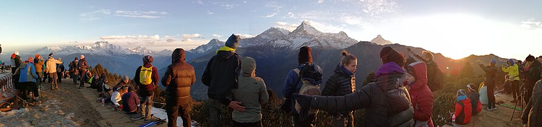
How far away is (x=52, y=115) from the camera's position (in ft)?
24.3

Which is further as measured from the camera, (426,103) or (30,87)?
(30,87)

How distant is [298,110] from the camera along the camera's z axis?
9.64 feet

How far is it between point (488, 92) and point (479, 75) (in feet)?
39.8

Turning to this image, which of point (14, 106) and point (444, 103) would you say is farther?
point (444, 103)

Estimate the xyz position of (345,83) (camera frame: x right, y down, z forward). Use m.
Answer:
(1.03, 0.28, 3.52)

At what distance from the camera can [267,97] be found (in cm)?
367

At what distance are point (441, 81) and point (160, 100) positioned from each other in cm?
1188

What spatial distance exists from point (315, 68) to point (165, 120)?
15.4 ft

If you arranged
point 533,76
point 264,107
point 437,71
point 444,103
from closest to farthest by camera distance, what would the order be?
point 437,71 → point 264,107 → point 533,76 → point 444,103

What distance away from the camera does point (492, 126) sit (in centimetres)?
766

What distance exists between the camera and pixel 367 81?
58.2 feet

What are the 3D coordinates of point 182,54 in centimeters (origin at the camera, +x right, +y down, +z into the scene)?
(-174, -18, 499)

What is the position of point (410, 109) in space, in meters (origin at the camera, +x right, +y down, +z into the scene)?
(1.37, 0.45, 2.49)

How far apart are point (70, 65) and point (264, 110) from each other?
50.4 ft

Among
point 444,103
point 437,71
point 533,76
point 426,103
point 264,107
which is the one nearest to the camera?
point 426,103

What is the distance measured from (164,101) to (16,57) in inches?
225

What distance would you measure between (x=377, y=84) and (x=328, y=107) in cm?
64

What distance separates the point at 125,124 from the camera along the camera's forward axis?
646 centimetres

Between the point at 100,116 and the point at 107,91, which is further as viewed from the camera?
the point at 107,91

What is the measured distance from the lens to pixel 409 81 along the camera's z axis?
11.3 feet

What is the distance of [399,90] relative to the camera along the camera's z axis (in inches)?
93.8

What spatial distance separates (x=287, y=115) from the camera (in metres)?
5.70
